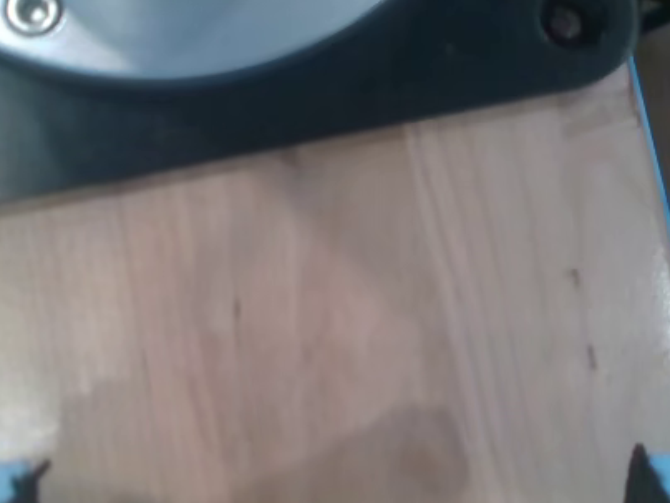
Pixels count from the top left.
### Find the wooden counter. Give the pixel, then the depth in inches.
(359, 336), 6.9 in

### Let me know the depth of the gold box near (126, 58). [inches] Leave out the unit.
Can't see any gold box

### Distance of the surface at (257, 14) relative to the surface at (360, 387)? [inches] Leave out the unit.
2.6

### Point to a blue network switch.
Can't see any blue network switch

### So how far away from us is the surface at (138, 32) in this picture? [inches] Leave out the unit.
5.8

